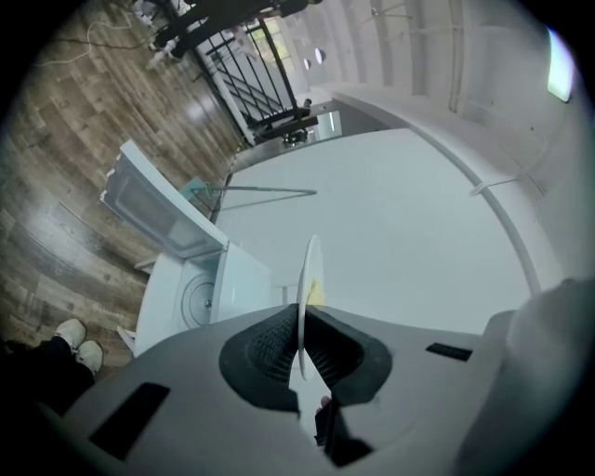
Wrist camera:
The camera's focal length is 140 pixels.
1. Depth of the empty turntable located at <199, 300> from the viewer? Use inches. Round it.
about 17 inches
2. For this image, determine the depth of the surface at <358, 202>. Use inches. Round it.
about 30 inches
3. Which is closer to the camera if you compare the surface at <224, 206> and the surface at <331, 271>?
the surface at <331, 271>
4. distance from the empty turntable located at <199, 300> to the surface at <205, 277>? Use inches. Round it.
about 4 inches
